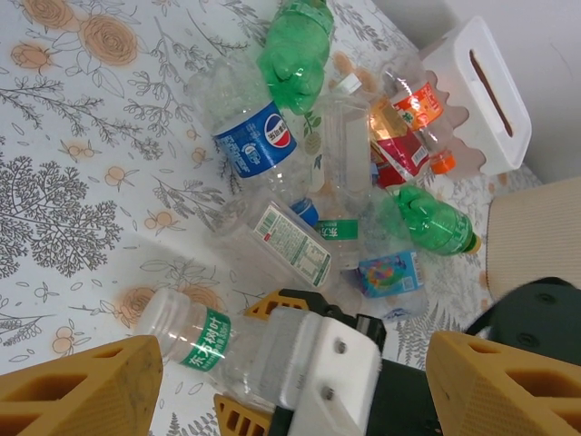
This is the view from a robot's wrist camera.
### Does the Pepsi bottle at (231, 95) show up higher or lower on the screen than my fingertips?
higher

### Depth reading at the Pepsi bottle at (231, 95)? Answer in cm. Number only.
26.1

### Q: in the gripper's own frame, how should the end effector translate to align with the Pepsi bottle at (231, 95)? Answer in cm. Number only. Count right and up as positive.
(-4.5, +4.1)

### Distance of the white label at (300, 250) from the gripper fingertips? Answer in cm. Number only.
18.4

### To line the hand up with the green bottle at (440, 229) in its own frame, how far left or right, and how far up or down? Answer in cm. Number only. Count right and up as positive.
(+16.9, -11.2)

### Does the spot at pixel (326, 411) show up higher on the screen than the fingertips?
no

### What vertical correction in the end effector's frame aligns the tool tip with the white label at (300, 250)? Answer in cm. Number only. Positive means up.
-7.0

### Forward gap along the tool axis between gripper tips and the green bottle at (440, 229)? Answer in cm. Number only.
29.1

